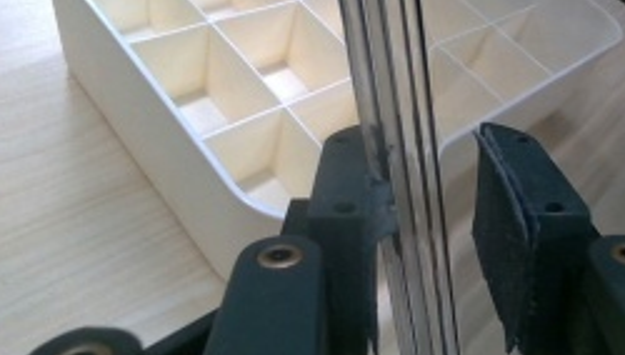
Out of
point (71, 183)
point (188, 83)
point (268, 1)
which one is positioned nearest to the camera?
point (71, 183)

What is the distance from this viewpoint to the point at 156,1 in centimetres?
31.0

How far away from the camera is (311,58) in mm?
316

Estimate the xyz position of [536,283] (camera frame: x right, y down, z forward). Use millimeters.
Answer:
(32, 15, 76)

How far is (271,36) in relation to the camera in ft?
1.020

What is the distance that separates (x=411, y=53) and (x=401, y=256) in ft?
0.111

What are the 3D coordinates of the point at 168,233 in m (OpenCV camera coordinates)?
(-0.064, 0.025, 0.258)

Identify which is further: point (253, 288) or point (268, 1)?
point (268, 1)

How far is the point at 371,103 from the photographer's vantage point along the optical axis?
0.085 metres

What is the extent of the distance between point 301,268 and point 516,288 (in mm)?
34

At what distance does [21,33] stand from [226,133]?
0.493 feet

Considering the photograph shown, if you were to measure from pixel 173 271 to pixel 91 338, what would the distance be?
0.622 ft

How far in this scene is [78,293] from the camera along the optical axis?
23.5 cm

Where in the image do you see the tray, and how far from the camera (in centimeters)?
[221,71], 28.6 centimeters

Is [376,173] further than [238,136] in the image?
No

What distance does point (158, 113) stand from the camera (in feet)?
0.700

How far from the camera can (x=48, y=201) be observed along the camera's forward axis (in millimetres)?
255

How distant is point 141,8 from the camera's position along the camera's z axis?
1.043 feet
